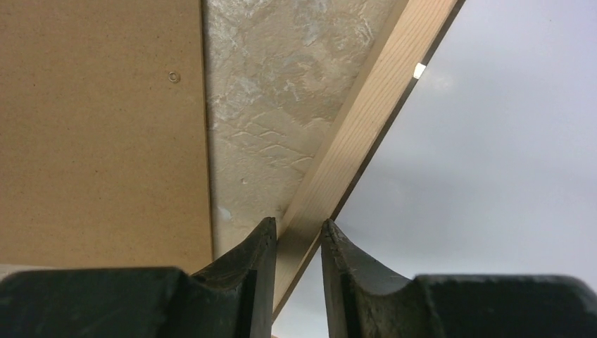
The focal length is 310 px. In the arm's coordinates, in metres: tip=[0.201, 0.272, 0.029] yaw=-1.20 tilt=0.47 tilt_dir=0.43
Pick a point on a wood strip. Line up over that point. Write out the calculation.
Wood strip: at (417, 17)
Spot straight below the gripper: (300, 227)
Error right in the picture ~ 0.044 m
Error up in the picture ~ 0.091 m
Picture right, in the arm's axes = (cos(yaw), sin(yaw)) = (cos(-1.20), sin(-1.20)) = (0.362, -0.932)
Picture up, in the arm's axes = (-sin(yaw), cos(yaw)) = (0.932, 0.362)
Move = error right * picture right + error up * picture up = 0.044 * (0.362, -0.932) + 0.091 * (0.932, 0.362) = (0.101, -0.008) m
Target = tip + move = (0.201, 0.272) + (0.101, -0.008) = (0.302, 0.264) m
Length of the move = sqrt(0.101**2 + (-0.008)**2) = 0.101 m
Lined up to begin with (within 0.02 m)? 0.101 >= 0.02, so no
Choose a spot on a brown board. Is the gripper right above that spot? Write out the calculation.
Brown board: at (104, 189)
Spot straight below the gripper: (300, 227)
Error right in the picture ~ -0.100 m
Error up in the picture ~ 0.015 m
Picture right, in the arm's axes = (cos(yaw), sin(yaw)) = (cos(-1.20), sin(-1.20)) = (0.362, -0.932)
Picture up, in the arm's axes = (-sin(yaw), cos(yaw)) = (0.932, 0.362)
Move = error right * picture right + error up * picture up = -0.100 * (0.362, -0.932) + 0.015 * (0.932, 0.362) = (-0.022, 0.099) m
Target = tip + move = (0.201, 0.272) + (-0.022, 0.099) = (0.179, 0.371) m
Length of the move = sqrt((-0.022)**2 + 0.099**2) = 0.101 m
Lined up (within 0.02 m)? 0.101 >= 0.02, so no
